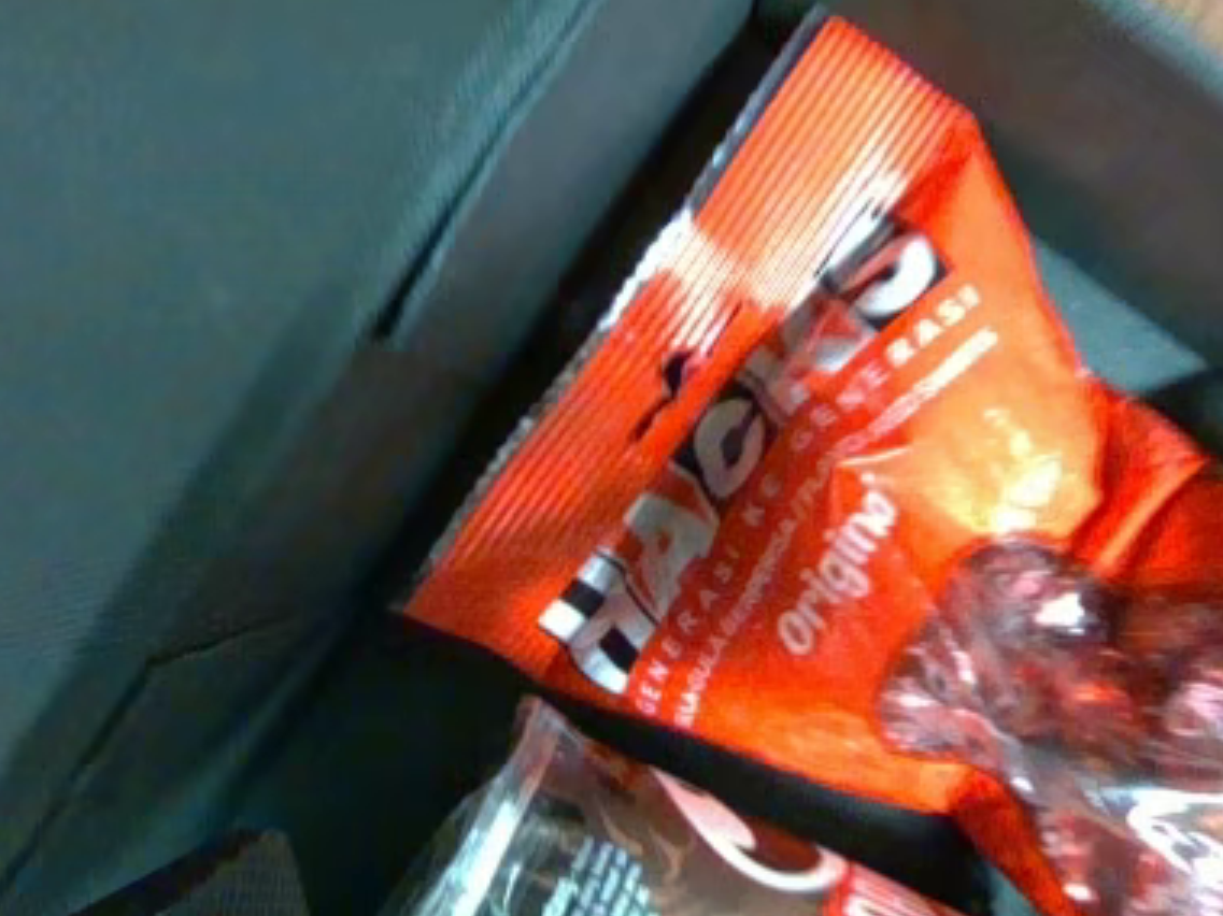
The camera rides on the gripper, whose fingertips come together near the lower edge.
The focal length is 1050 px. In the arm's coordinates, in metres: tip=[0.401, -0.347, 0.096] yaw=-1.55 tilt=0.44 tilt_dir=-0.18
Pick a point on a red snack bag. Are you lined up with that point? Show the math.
Red snack bag: at (840, 540)
Spot straight below the gripper: (727, 738)
Offset right in the image ≈ 0.016 m
Offset up in the image ≈ 0.030 m
Image right, in the arm's axes = (cos(yaw), sin(yaw)) = (cos(-1.55), sin(-1.55)) = (0.021, -1.000)
Image up, in the arm's axes = (-sin(yaw), cos(yaw)) = (1.000, 0.021)
Move = offset right * image right + offset up * image up = 0.016 * (0.021, -1.000) + 0.030 * (1.000, 0.021) = (0.030, -0.015) m
Target = tip + move = (0.401, -0.347) + (0.030, -0.015) = (0.431, -0.362) m
Length of the move = sqrt(0.030^2 + (-0.015)^2) = 0.034 m
Lined up (within 0.02 m)? 0.034 >= 0.02, so no
